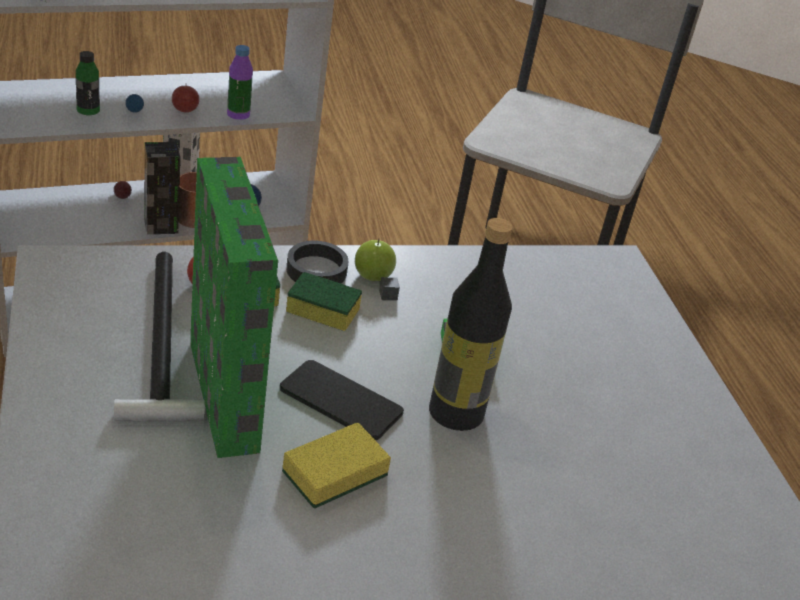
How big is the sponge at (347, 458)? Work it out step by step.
Actual size: about 11.6 cm
Edges: (293, 483), (378, 445)
Size in the image = sqrt((378 - 293)^2 + (483 - 445)^2) = 93 px
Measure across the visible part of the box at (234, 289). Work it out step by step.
Actual size: about 36.7 cm
Edges: (228, 456), (239, 157)
Size in the image = sqrt((239 - 228)^2 + (456 - 157)^2) = 299 px
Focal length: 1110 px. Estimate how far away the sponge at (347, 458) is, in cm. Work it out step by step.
Depth = focal length * actual size / size in the image = 1110 * 11.6 / 93 = 138.5 cm
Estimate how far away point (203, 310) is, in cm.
138.9
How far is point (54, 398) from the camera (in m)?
1.408
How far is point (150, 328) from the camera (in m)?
1.543
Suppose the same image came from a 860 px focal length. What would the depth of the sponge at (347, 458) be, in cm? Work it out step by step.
Depth = focal length * actual size / size in the image = 860 * 11.6 / 93 = 107.3 cm
